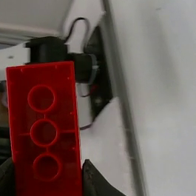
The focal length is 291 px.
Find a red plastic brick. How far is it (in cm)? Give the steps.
Pixel: (44, 135)
Endpoints: (9, 135), (79, 130)
Span in pixels = √((79 − 9)² + (135 − 130)²) = 70 px
Real span ≈ 3.2 cm
Depth = focal length × real span / span in pixels = 291 × 3.2 / 70 = 13.3 cm
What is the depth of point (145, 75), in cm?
45.3
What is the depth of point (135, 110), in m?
0.476
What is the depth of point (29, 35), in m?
0.951
